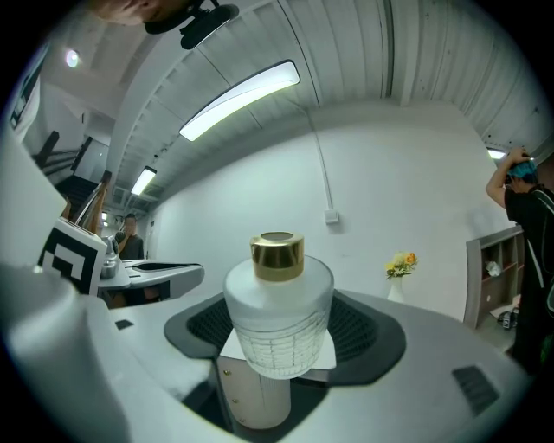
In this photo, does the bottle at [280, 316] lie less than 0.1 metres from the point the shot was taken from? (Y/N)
Y
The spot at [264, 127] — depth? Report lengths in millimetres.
1338
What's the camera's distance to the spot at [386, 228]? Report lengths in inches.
26.5
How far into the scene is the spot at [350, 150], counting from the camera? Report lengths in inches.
34.1
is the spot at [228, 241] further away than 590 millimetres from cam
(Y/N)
Y
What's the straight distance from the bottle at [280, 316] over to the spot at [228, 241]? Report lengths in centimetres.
122.8
